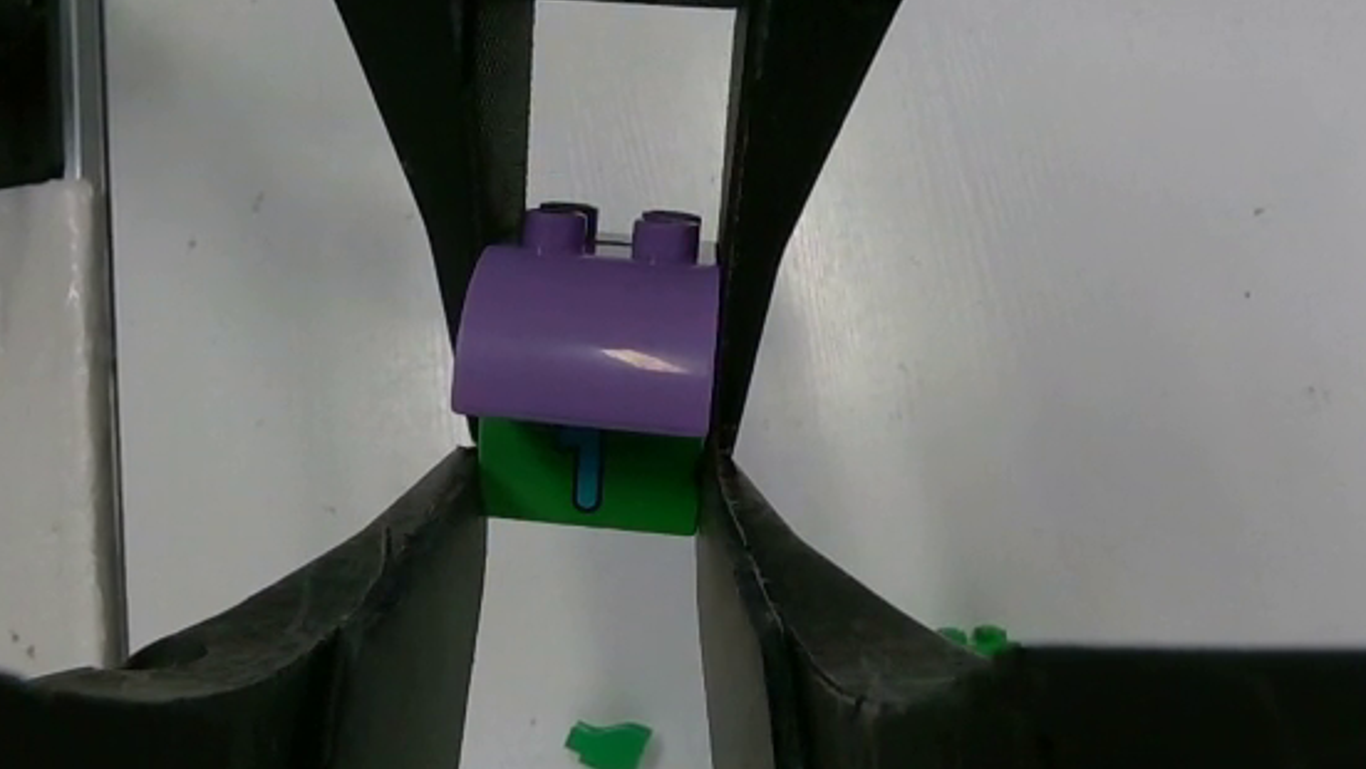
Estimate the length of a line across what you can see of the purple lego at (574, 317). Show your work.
Real size: about 3.2 cm
Edges: (465, 308), (717, 329)
Size in the image = sqrt((717 - 465)^2 + (329 - 308)^2) = 253 px
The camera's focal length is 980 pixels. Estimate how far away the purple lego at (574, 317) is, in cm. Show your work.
Depth = focal length * real size / size in the image = 980 * 3.2 / 253 = 12.4 cm
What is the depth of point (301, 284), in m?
0.491
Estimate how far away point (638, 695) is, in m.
0.428
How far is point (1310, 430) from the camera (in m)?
0.408
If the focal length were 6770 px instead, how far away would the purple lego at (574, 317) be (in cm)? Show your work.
Depth = focal length * real size / size in the image = 6770 * 3.2 / 253 = 85.6 cm
